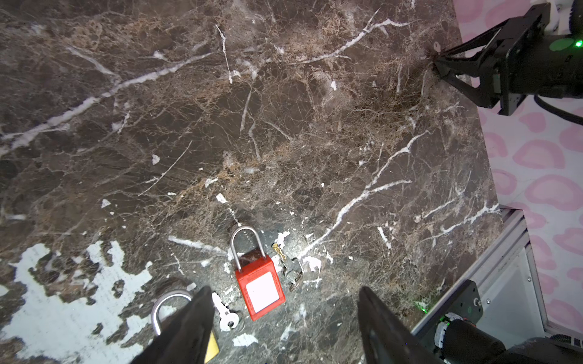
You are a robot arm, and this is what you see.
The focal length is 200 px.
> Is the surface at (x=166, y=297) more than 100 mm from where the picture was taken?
yep
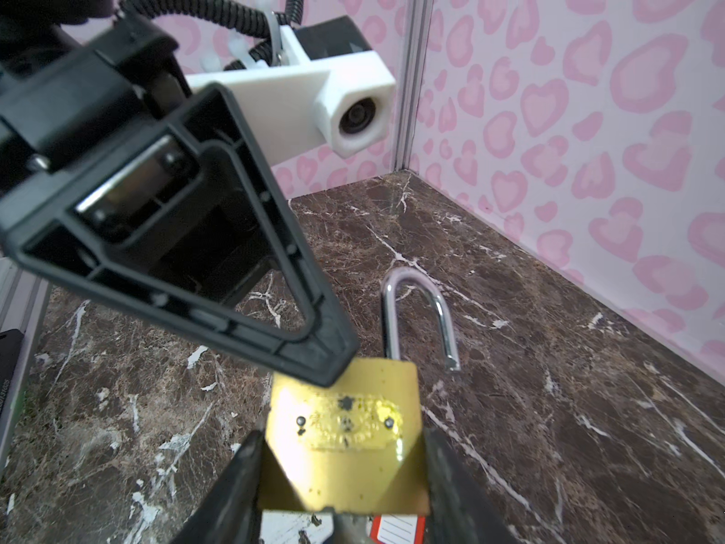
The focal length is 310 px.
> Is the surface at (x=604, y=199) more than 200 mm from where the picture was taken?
yep
